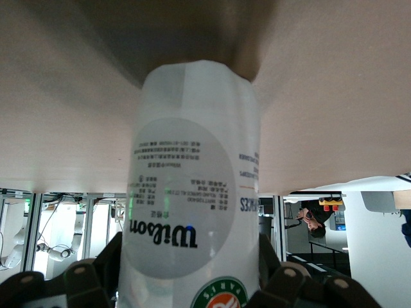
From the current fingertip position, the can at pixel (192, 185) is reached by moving 0.4 centimetres to the right, 5.4 centimetres up and 4.9 centimetres back.
